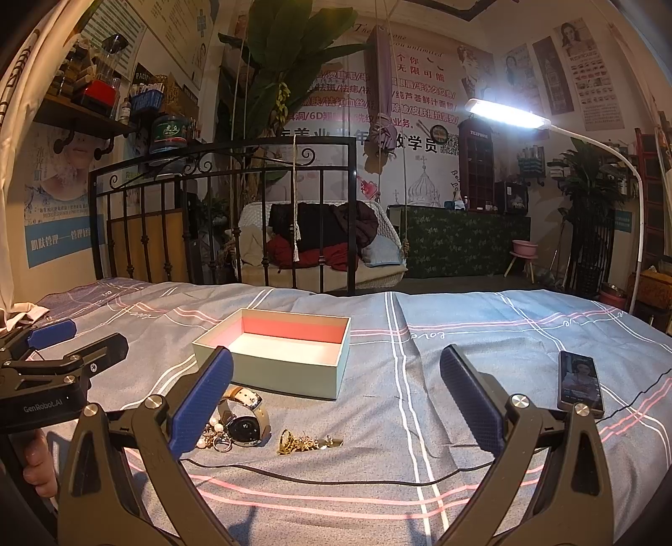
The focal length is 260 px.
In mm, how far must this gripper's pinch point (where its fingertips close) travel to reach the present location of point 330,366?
155

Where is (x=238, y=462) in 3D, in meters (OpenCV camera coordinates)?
(-0.082, 0.163, 0.166)

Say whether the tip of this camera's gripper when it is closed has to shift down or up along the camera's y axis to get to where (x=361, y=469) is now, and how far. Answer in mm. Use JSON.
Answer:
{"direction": "down", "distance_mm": 125}

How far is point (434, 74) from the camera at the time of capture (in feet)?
7.989

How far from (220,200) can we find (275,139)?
159.2cm

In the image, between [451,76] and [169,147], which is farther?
[451,76]

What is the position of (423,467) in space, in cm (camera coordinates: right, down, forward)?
(7.7, 16.9, 16.6)

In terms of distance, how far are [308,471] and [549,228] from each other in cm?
334.0

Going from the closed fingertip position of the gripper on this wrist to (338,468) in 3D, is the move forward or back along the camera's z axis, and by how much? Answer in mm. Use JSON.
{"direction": "forward", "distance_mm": 38}

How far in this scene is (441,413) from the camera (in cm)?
23.7

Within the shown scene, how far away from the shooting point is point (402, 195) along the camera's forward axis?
2728 mm

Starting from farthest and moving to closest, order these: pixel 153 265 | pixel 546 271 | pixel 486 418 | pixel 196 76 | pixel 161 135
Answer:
1. pixel 546 271
2. pixel 196 76
3. pixel 161 135
4. pixel 153 265
5. pixel 486 418

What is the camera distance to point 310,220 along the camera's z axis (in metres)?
1.767

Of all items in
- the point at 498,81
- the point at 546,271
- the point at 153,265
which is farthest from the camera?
the point at 498,81

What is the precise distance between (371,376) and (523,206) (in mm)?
3429

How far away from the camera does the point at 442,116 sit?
8.449 feet

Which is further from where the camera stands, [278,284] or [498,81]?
[498,81]

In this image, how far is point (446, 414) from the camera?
0.232 m

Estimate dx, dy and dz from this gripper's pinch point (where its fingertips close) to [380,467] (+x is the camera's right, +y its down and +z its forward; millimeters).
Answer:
(37, 126, 39)

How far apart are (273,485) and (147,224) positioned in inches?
44.41

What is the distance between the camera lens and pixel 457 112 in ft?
8.448

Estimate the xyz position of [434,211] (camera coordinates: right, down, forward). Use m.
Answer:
(0.998, -0.601, 2.410)

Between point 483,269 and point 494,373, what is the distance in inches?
105.48

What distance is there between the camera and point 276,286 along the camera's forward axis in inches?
57.63

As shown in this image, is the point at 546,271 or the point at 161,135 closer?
the point at 161,135

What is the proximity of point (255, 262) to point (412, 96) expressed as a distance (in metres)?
2.651

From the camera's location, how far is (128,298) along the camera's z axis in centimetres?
53.0
